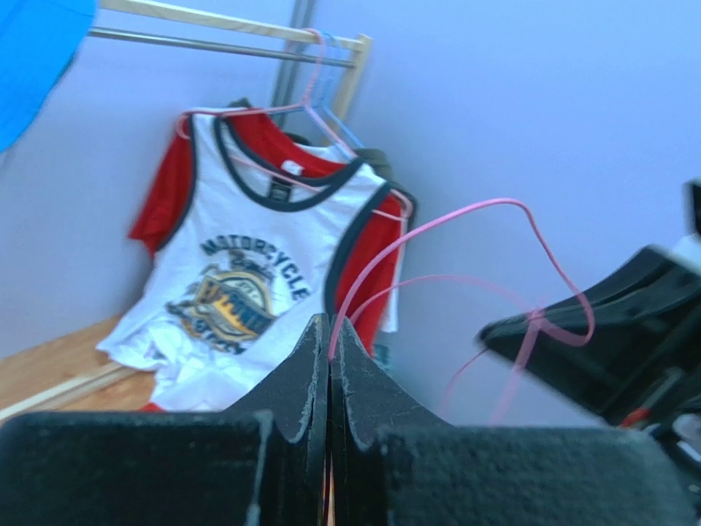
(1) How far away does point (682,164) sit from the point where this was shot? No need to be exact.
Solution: About 605 mm.
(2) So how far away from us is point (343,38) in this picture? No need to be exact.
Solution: About 768 mm.
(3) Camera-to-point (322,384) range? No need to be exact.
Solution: About 90 mm.
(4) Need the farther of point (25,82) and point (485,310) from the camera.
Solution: Point (485,310).
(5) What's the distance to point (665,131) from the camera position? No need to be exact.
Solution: About 607 mm.
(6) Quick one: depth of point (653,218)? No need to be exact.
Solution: About 636 mm.
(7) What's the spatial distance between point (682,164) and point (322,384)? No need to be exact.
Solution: About 681 mm.
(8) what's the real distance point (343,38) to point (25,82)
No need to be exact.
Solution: About 523 mm.
